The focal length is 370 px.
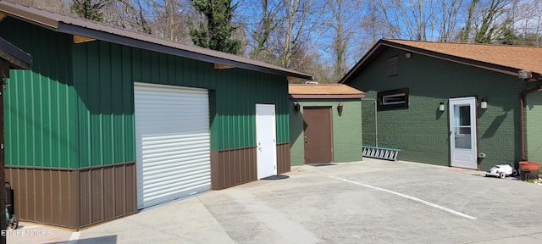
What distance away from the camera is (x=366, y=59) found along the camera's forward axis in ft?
48.0

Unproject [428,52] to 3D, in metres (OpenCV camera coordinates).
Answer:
(5.01, -2.19, 11.75)

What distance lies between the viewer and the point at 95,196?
18.3 feet

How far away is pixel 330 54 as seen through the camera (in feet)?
87.4

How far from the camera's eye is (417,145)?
1281 cm

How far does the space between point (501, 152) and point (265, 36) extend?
54.1 ft

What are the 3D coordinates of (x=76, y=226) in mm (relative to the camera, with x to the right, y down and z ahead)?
(-2790, 1501, 5320)

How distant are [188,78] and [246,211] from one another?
2.93m

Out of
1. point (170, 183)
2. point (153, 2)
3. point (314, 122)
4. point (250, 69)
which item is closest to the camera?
point (170, 183)

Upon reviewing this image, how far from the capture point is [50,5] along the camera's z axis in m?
17.8

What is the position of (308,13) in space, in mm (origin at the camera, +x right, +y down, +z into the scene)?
(2543, -7345, 25016)

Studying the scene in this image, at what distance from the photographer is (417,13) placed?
91.2 ft

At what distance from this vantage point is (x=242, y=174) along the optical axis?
30.0 feet

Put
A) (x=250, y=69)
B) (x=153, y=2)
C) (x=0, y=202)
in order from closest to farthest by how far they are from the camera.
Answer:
1. (x=0, y=202)
2. (x=250, y=69)
3. (x=153, y=2)

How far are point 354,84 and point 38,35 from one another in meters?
12.8

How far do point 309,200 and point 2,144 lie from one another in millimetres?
5255

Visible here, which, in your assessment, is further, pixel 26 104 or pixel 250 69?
pixel 250 69

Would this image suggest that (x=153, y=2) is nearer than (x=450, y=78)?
No

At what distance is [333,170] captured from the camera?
11.1 meters

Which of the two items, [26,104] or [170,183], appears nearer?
[26,104]

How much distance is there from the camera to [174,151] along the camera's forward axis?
24.2ft

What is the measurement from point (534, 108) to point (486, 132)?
4.28 ft

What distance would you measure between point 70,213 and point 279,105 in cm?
638
